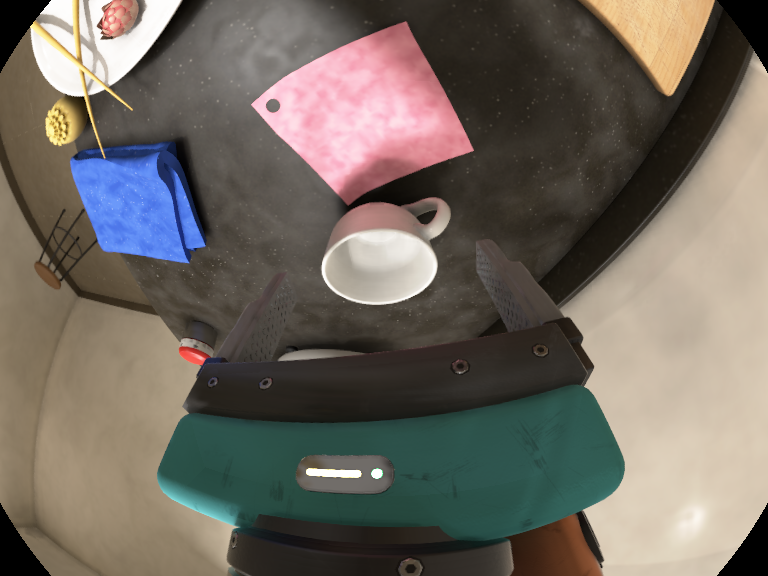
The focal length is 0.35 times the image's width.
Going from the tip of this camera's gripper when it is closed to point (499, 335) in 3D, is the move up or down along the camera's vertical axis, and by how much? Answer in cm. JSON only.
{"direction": "down", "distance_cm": 2.2}

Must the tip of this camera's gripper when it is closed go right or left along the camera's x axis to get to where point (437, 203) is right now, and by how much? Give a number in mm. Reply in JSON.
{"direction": "right", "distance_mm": 39}

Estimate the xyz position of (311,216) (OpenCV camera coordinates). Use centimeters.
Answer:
(-6.6, -6.5, 22.8)

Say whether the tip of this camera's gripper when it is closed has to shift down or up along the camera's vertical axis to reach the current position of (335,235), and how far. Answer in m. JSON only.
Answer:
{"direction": "up", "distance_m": 0.027}

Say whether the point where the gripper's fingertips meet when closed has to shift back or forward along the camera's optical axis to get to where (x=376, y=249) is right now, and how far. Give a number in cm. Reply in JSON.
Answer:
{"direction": "forward", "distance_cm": 9.8}

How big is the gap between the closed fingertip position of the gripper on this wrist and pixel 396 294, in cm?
8.5

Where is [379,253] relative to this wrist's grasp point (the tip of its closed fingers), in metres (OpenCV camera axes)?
(-0.003, -0.023, 0.099)

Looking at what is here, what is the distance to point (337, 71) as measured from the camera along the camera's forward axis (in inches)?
5.08

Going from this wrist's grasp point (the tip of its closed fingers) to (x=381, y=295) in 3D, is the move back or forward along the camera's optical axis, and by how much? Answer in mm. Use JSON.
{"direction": "forward", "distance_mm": 85}

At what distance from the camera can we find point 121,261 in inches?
48.55

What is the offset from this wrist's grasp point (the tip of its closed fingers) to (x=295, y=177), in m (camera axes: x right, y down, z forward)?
(-0.070, -0.079, 0.042)

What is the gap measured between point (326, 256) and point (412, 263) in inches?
3.36

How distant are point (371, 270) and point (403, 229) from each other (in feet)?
0.279

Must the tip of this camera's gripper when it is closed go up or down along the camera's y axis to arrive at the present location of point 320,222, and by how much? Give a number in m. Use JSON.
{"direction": "up", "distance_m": 0.050}

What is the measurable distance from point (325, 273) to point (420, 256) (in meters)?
0.083

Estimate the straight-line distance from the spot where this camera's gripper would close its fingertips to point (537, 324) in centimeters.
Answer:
9.3

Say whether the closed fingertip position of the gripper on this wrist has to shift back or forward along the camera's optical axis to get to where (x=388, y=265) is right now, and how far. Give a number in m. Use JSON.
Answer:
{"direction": "forward", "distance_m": 0.098}

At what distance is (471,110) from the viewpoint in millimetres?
154

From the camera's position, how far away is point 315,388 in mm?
60

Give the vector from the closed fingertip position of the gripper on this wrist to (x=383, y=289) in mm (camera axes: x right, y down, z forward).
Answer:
(1, 12, 88)
